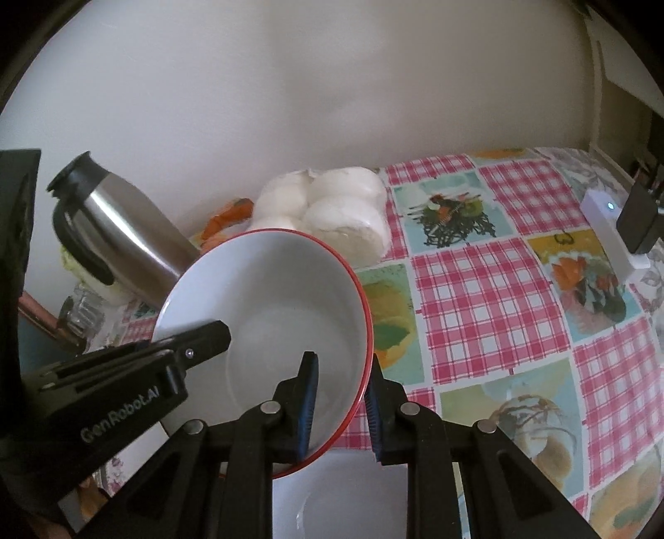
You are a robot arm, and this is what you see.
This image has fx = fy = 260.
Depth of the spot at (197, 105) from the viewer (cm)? Its depth is about 26.5 cm.
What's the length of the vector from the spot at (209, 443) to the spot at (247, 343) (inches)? My estimate is 3.6 in.
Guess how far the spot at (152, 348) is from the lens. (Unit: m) About 0.091 m from the camera.
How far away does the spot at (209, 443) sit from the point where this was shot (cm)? Close to 6.2 cm.
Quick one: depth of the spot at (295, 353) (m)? I'd say 0.141 m.
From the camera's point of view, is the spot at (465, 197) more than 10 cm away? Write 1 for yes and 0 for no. 1
